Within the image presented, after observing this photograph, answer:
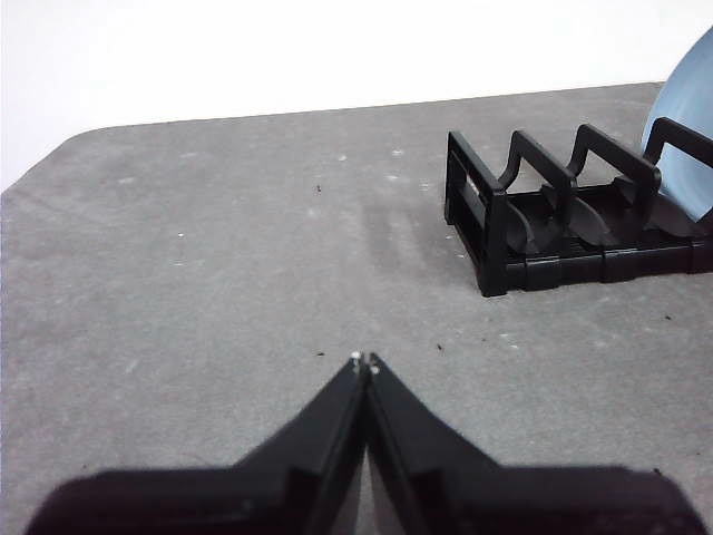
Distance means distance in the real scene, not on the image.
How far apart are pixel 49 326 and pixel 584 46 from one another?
77.0 centimetres

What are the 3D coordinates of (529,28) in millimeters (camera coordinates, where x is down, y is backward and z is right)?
(-346, -732, 237)

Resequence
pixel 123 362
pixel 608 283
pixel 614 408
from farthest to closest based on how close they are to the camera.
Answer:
pixel 608 283 > pixel 123 362 > pixel 614 408

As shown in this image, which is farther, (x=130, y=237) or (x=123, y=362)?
(x=130, y=237)

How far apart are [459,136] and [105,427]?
31.1 centimetres

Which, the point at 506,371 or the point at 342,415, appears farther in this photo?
the point at 506,371

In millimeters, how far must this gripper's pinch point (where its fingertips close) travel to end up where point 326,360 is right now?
175

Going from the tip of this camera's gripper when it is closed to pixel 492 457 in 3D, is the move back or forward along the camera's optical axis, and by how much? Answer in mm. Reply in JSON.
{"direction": "forward", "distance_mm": 111}

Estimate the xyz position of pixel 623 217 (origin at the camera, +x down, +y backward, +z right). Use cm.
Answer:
(-3.8, -38.5, 19.5)

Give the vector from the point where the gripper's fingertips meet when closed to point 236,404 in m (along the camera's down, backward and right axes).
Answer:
(0.048, -0.146, -0.071)

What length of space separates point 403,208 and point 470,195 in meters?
0.093

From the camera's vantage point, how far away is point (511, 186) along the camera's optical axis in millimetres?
495

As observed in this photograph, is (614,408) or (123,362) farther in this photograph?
(123,362)

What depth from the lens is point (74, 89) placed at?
2.314 ft

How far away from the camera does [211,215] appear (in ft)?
1.555

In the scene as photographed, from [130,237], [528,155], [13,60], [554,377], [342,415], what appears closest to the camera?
[342,415]

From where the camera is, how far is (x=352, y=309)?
0.345 m

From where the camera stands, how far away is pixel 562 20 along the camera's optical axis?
28.78 inches

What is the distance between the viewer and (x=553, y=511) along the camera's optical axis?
0.169 ft

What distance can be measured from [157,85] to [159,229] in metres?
0.360

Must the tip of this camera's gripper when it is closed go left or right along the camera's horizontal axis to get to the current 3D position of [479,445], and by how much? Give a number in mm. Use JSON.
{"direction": "right", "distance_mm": 56}

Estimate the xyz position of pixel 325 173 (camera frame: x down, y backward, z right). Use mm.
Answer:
(-103, -549, -43)

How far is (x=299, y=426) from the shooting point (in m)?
0.091

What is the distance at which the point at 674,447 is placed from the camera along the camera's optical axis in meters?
0.243

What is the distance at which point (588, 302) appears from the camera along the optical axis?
0.339m

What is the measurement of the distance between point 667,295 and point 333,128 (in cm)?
46.1

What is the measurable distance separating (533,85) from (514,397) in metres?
0.638
